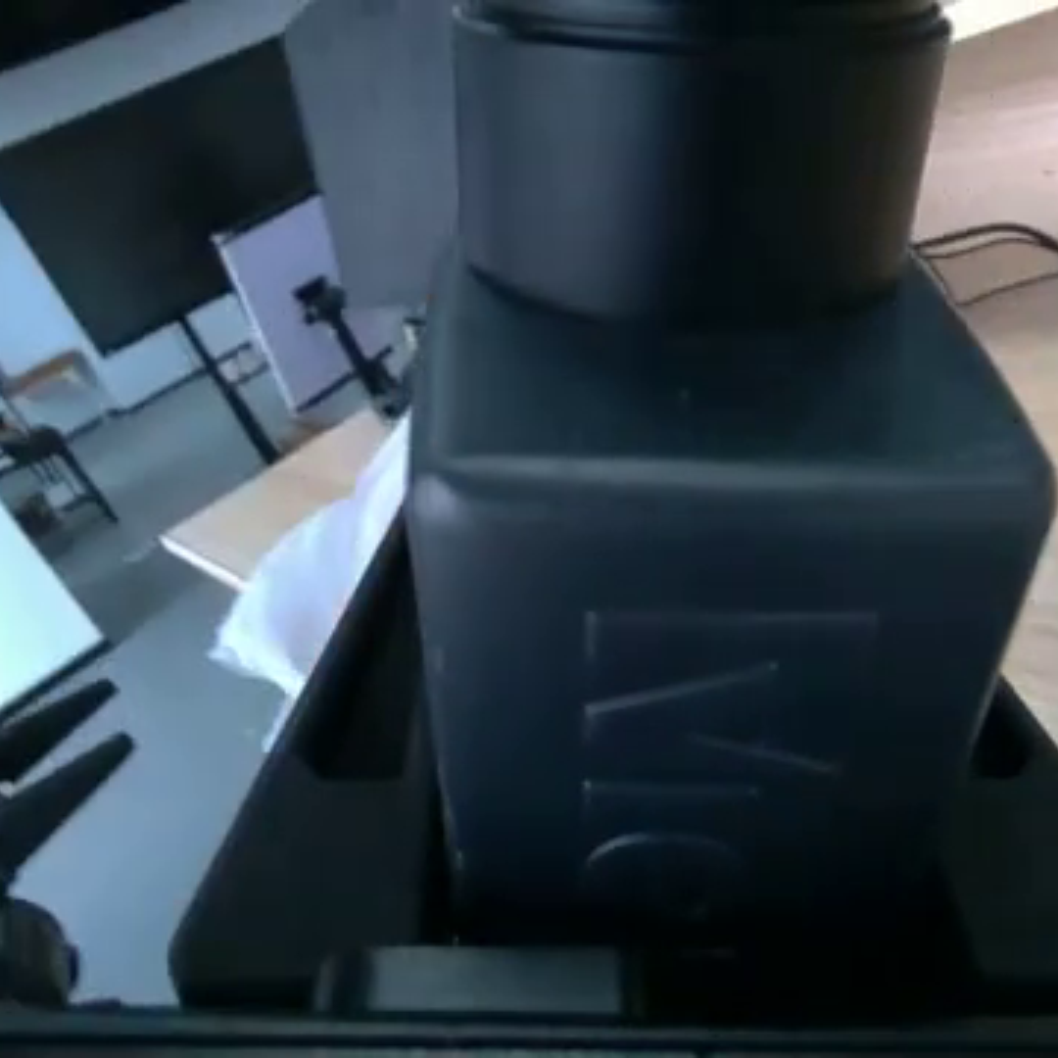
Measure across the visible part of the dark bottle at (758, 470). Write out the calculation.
Physical size ≈ 3.6 cm
Endpoints: (412, 470), (1050, 470)
Size in pixels = 1050 - 412 = 638 px
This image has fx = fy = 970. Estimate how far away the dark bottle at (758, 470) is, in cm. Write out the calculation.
Distance from the camera = focal length · physical size / size in pixels = 970 · 3.6 / 638 = 5.5 cm
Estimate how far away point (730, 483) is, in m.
0.052
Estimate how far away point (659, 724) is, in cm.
6.1
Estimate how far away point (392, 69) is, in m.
0.801
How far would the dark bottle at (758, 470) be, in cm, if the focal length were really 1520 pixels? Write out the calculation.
Distance from the camera = focal length · physical size / size in pixels = 1520 · 3.6 / 638 = 8.6 cm
